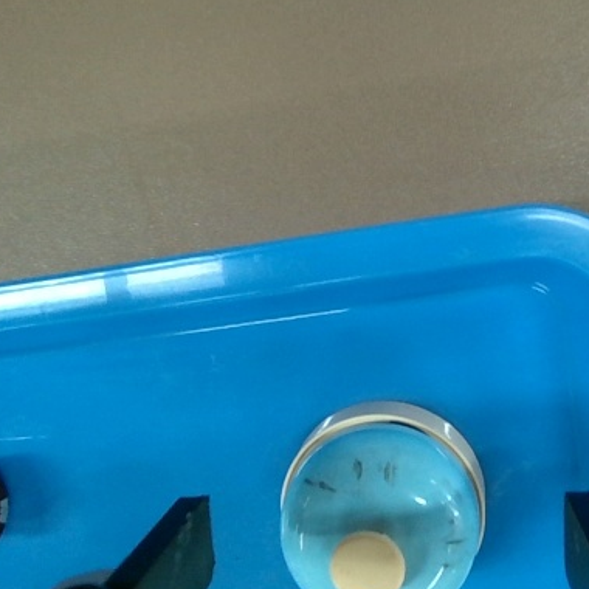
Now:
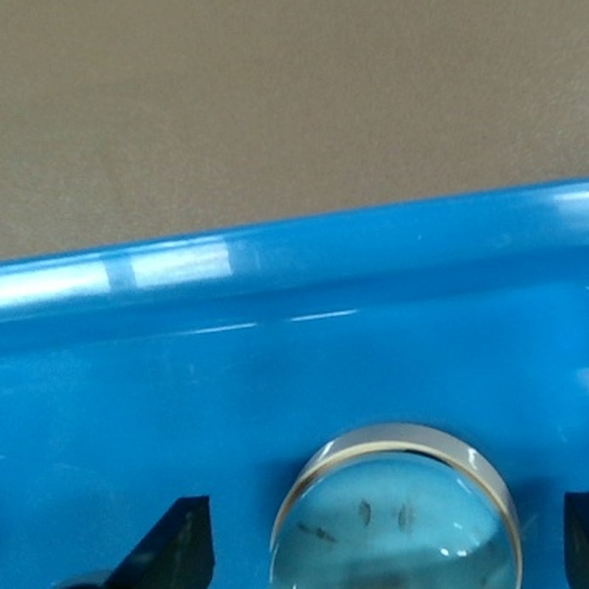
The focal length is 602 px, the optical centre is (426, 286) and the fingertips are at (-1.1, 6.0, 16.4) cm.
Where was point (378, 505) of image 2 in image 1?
[368, 463]
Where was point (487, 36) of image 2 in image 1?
[454, 83]
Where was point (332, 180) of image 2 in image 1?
[327, 202]
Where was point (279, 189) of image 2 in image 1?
[284, 210]
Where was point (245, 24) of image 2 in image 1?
[254, 74]
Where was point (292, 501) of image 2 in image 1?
[299, 463]
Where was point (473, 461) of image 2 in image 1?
[447, 432]
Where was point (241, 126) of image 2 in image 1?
[251, 158]
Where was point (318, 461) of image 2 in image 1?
[320, 431]
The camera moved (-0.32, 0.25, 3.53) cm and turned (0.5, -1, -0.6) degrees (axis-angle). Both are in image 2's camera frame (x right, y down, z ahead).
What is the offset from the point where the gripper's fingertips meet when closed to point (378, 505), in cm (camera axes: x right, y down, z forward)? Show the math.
Match in image 1: (368, 463)
Lens distortion: small
Without the rotation = (368, 463) rotated by (-0.5, 1, 0.6) degrees = (377, 468)
Parallax in y = 468 - 505 = -37 px
Pixels from centre = 468 - 286 = 182 px
Depth = (focal length * move down - pixels from centre * move ahead) / parallax = (602 * 0.25 - 182 * 3.53) / (-37) = (150.5 - 642.46) / (-37) = -491.96 / (-37) = 13.3 cm
Right of the camera = (x - centre x) * depth / focal length = (378 - 426) * 13.3 / 602 = -1.1 cm
Down from the camera = (y - centre y) * depth / focal length = (505 - 286) * 13.3 / 602 = 4.8 cm
From the fingertips = (right, down, depth) - fingertips = (-1.1, 4.8, 13.3) - (-1.1, 6.0, 16.4) = (0.0, -1.2, -3.1) cm
Between the fingers? maybe
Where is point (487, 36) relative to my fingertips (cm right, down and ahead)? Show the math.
Match in image 1: (454, 83)
Lens distortion: small
Without the rotation = (454, 83) rotated by (-0.5, 1, 0.6) degrees = (467, 89)
Parallax in y = 89 - 36 = 53 px
Pixels from centre = 89 - 286 = -197 px
Depth = (focal length * move down - pixels from centre * move ahead) / parallax = (602 * 0.25 - (-197) * 3.53) / 53 = (150.5 - (-695.41)) / 53 = 845.91 / 53 = 16.0 cm
Right of the camera = (x - centre x) * depth / focal length = (487 - 426) * 16.0 / 602 = 1.6 cm
Down from the camera = (y - centre y) * depth / focal length = (36 - 286) * 16.0 / 602 = -6.6 cm
From the fingertips = (right, down, depth) - fingertips = (1.6, -6.6, 16.0) - (-1.1, 6.0, 16.4) = (2.7, -12.6, -0.4) cm
Between the fingers? no
